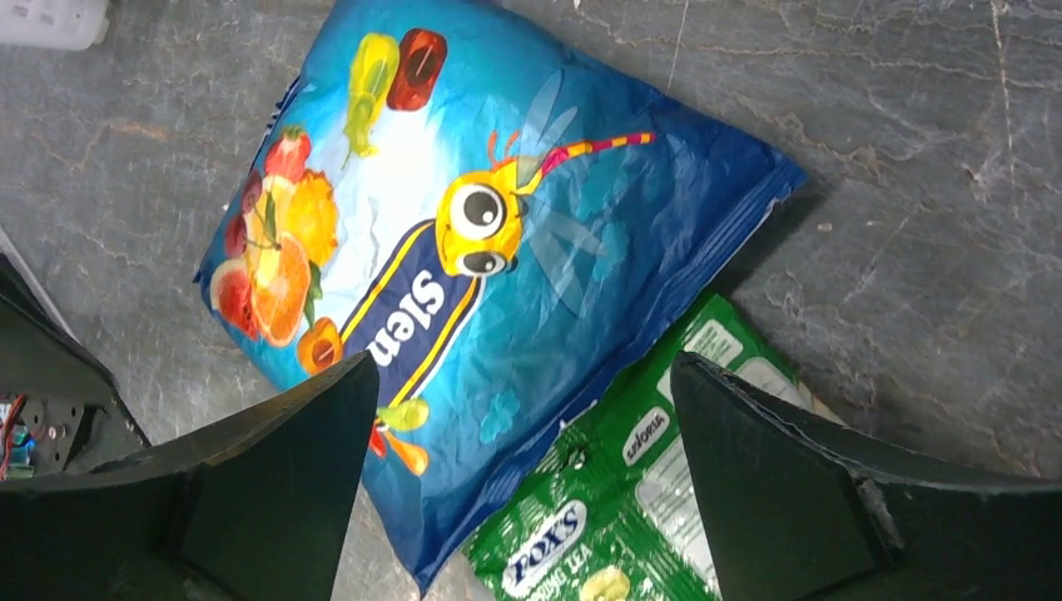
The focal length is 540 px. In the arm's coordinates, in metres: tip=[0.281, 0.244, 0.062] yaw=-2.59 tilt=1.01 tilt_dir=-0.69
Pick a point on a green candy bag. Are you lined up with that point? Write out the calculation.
Green candy bag: at (595, 535)
Spot straight below the gripper: (563, 358)
Error right in the picture ≈ 0.008 m
Error up in the picture ≈ -0.057 m
Picture right, in the arm's axes = (cos(yaw), sin(yaw)) = (cos(-2.59), sin(-2.59)) = (-0.852, -0.524)
Picture up, in the arm's axes = (-sin(yaw), cos(yaw)) = (0.524, -0.852)
Move = error right × picture right + error up × picture up = 0.008 × (-0.852, -0.524) + (-0.057) × (0.524, -0.852) = (-0.037, 0.044) m
Goal = tip + move = (0.281, 0.244) + (-0.037, 0.044) = (0.244, 0.288) m
Distance to move = √((-0.037)² + 0.044²) = 0.057 m
Lined up (within 0.02 m)? 0.057 ≥ 0.02, so no
